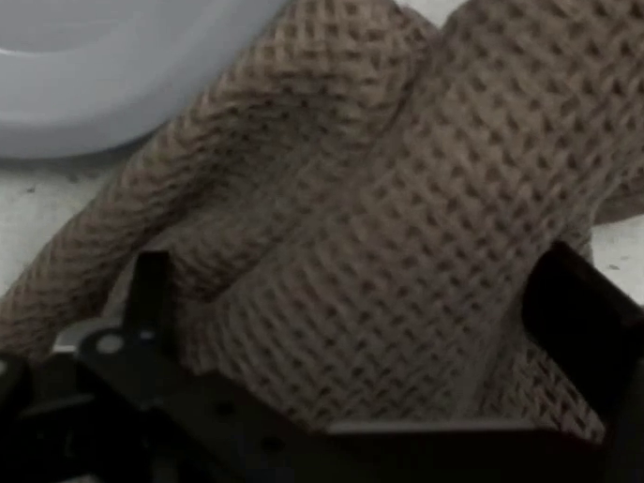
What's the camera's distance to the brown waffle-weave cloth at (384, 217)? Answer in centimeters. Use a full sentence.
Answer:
From the viewpoint of this photo, the brown waffle-weave cloth at (384, 217) is 12.5 cm away.
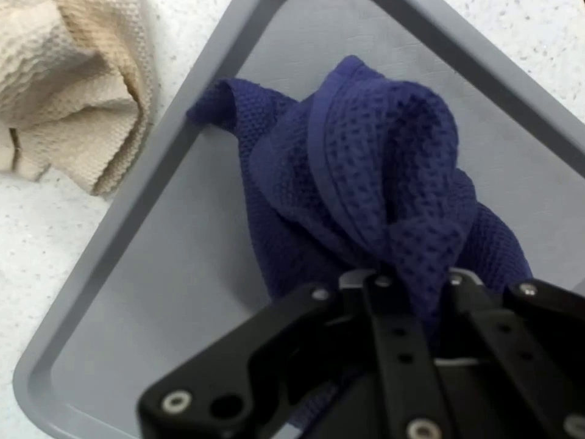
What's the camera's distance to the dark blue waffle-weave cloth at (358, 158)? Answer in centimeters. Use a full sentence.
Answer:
From the viewpoint of this photo, the dark blue waffle-weave cloth at (358, 158) is 13.2 cm away.
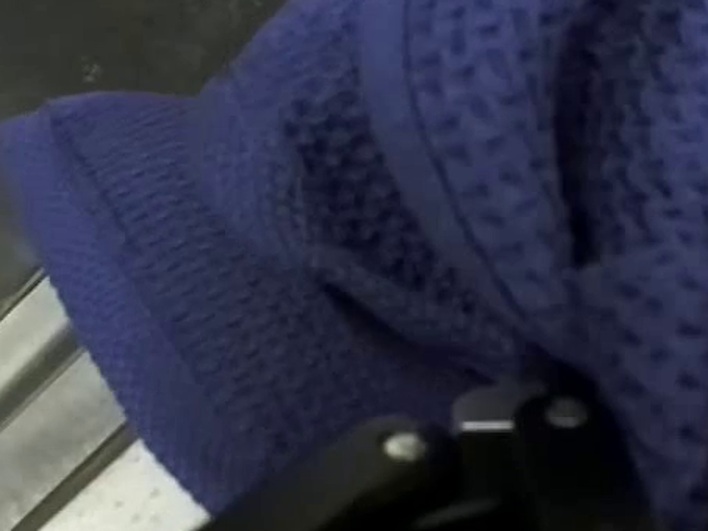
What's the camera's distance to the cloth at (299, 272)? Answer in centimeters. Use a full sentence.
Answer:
From the viewpoint of this photo, the cloth at (299, 272) is 16.1 cm away.
